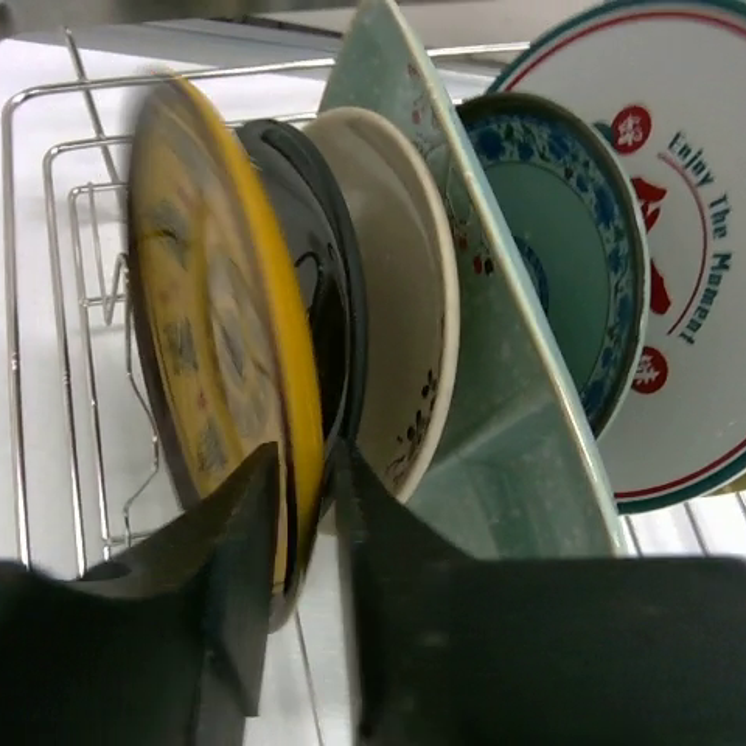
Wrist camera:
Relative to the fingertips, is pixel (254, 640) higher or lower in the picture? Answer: Pixel (254, 640) is lower in the picture.
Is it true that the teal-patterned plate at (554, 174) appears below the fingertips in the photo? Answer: No.
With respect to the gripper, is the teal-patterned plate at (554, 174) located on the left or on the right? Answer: From what I can see, right.
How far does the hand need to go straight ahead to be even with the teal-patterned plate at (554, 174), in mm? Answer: 100 millimeters ahead.
